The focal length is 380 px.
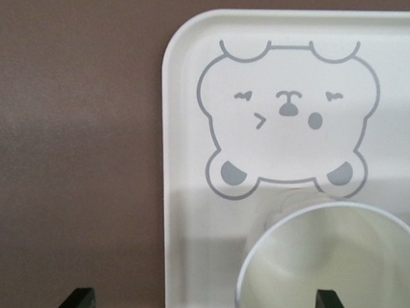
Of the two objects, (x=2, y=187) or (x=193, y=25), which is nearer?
(x=193, y=25)

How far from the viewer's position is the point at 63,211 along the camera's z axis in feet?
0.747

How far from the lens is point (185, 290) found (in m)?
0.222

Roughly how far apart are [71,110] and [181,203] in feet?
0.273

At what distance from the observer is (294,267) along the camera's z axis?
0.714ft

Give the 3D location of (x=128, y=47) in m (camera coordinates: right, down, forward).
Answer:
(-0.043, -0.060, 0.217)

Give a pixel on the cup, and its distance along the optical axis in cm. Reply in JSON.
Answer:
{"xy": [303, 260], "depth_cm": 21.7}

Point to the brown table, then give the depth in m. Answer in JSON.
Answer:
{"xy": [33, 125], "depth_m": 0.225}

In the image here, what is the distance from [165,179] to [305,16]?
0.383 feet

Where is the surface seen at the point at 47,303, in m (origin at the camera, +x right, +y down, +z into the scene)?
(-0.097, 0.093, 0.233)

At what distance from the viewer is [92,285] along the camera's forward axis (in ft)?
0.755

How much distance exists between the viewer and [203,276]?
0.222m

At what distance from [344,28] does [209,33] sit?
0.075m

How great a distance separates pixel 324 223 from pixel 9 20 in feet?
0.704

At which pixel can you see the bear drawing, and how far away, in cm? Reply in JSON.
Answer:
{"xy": [287, 116], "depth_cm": 21.1}

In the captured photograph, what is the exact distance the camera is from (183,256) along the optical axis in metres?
0.221

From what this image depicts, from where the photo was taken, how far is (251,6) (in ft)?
0.691

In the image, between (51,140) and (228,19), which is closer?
(228,19)

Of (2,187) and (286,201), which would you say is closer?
(286,201)

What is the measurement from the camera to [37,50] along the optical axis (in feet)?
0.726
